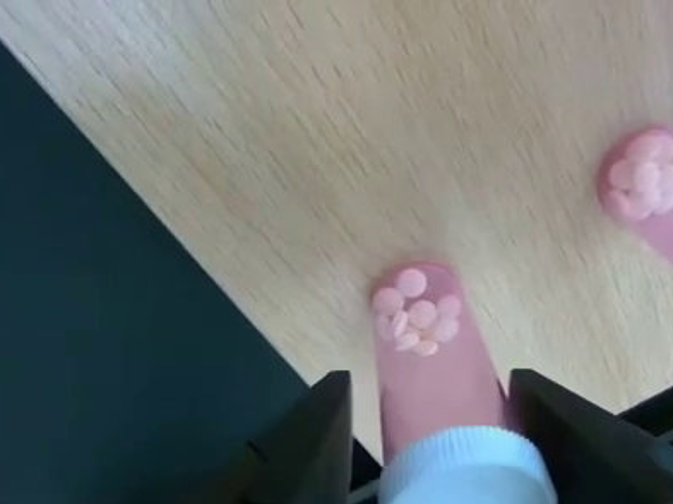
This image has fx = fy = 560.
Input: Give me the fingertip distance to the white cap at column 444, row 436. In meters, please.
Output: 0.032 meters
